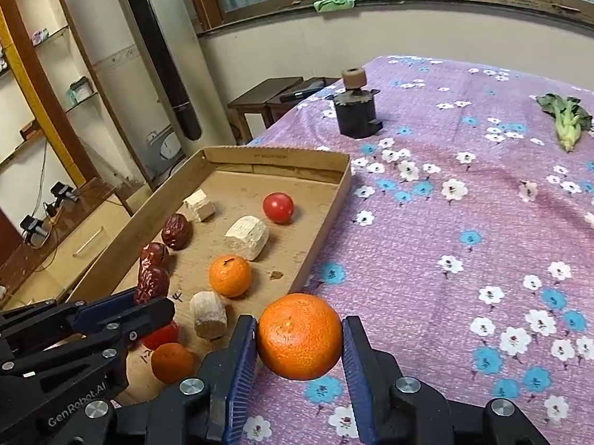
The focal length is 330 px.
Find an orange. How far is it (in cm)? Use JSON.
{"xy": [298, 335], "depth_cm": 10.8}
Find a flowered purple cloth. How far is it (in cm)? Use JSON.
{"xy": [526, 272], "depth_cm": 22.0}
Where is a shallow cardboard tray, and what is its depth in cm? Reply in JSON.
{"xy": [237, 177], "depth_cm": 40.6}
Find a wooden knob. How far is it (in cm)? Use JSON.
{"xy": [354, 77], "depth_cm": 38.3}
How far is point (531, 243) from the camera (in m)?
0.235
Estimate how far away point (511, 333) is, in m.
0.191
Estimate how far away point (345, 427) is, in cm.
18.1
